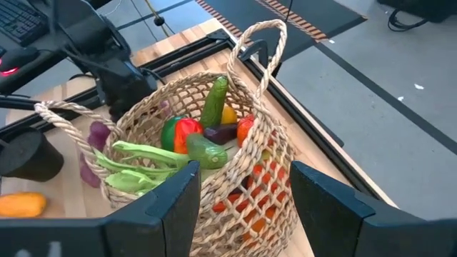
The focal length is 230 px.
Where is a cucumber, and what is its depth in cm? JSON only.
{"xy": [213, 108], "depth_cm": 43.4}
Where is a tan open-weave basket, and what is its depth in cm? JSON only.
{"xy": [226, 238], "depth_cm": 29.2}
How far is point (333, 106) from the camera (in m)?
1.516
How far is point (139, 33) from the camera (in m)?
2.302
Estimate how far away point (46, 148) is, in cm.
54.8
